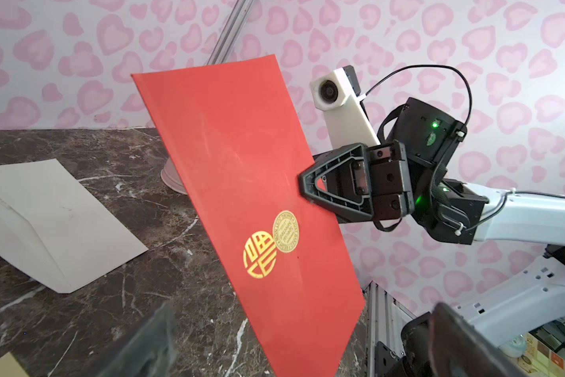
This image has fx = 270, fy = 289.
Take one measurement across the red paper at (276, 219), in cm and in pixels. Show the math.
Real size ≈ 21.8 cm
Edges: (203, 66), (341, 355)
Size in the image = √((341 − 203)² + (355 − 66)²) = 320 px
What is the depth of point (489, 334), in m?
0.39
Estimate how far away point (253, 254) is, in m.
0.15
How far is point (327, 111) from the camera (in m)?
0.27
